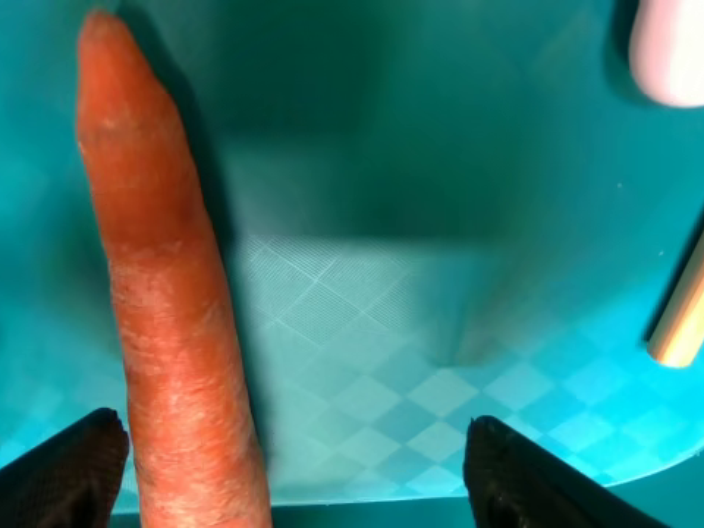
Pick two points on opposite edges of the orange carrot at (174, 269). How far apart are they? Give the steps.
True size ≈ 1.8 cm
Endpoints: (112, 280), (220, 262)
Size in the image = √((220 − 112)² + (280 − 262)²) = 109 px
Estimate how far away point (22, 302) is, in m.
0.10
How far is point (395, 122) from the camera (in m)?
0.08
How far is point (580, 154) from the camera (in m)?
0.08
